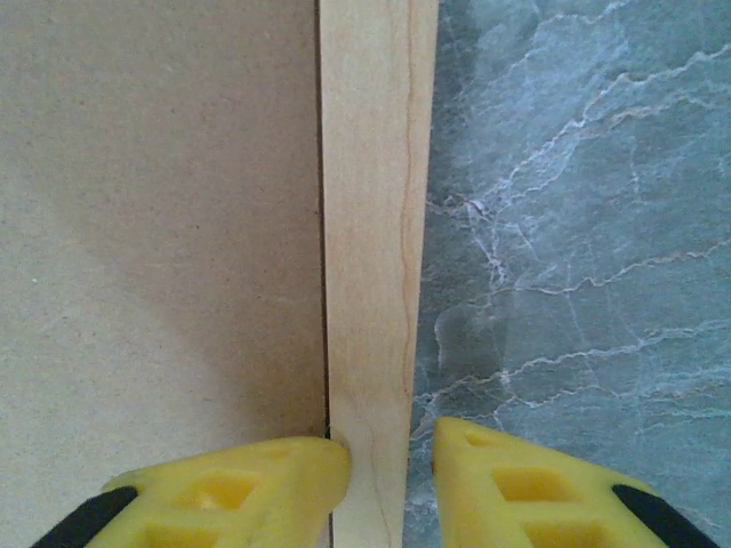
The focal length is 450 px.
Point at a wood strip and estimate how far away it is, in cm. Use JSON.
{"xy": [377, 42], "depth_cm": 5.8}
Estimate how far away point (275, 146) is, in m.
0.07
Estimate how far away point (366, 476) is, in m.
0.09
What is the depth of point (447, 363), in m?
0.10
